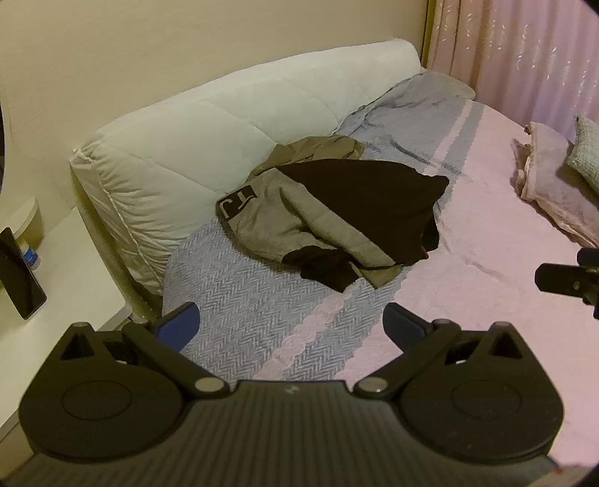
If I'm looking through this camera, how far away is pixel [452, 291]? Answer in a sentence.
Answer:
The distance between the lens and pixel [452, 291] is 47.1 cm.
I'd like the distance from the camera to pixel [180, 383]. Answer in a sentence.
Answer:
Pixel [180, 383] is at a depth of 6.2 cm.
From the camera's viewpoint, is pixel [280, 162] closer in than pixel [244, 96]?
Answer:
no
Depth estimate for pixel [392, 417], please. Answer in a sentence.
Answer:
The camera sees pixel [392, 417] at a depth of 5.0 cm.
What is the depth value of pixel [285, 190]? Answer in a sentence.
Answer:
The distance from the camera to pixel [285, 190] is 59.0 cm.
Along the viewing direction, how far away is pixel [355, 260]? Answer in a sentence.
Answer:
The picture puts pixel [355, 260] at a depth of 52.2 cm.
